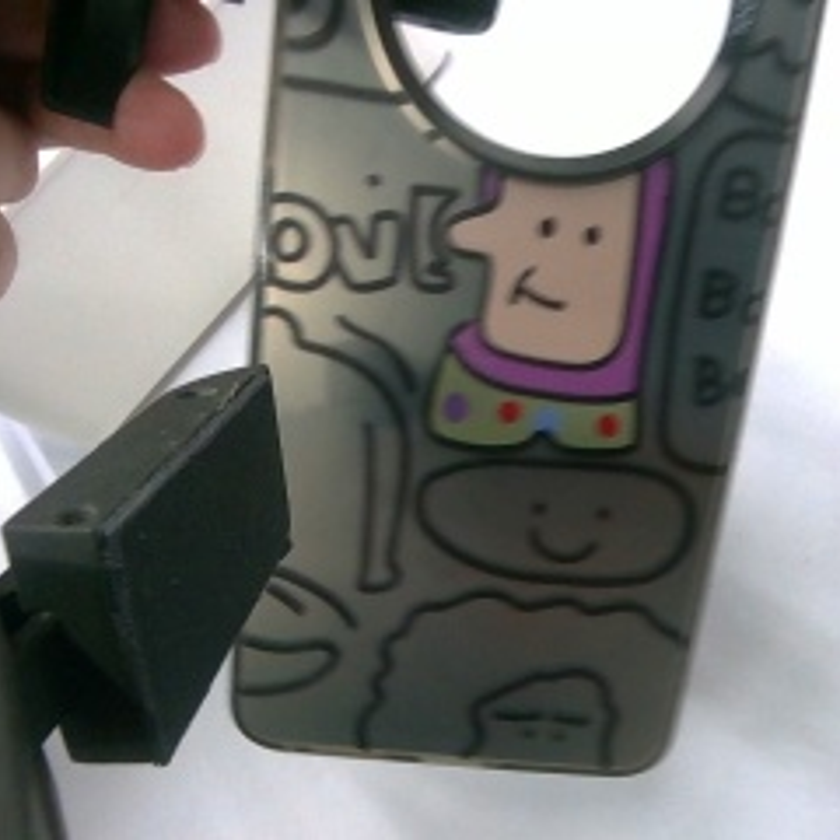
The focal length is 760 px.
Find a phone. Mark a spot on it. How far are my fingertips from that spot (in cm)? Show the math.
Where the fingertips would meet: pixel (598, 463), depth: about 11.2 cm
Phone: pixel (530, 166), depth: about 11.2 cm
Forward = object depth - fingertip depth = 11.2 - 11.2 = 0.0 cm
Right of the fingertips: about -1.0 cm
Down from the fingertips: about -4.4 cm
Distance = sqrt(forward^2 + right^2 + down^2) = sqrt(0.0^2 + (-1.0)^2 + (-4.4)^2) = 4.5 cm
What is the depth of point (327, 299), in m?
0.12
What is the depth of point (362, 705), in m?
0.13
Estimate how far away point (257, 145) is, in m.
0.33
